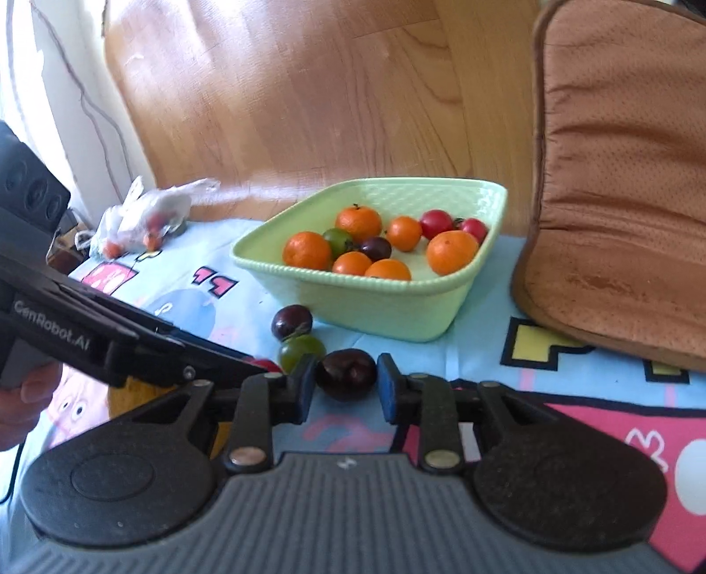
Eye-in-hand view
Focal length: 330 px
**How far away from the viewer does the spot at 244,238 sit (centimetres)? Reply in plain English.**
The estimated depth of the spot at 244,238 from the camera is 23.5 cm.

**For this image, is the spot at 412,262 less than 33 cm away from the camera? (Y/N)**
Y

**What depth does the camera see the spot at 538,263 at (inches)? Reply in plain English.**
The spot at 538,263 sits 8.4 in from the camera.

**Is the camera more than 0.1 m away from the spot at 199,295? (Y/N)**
Y

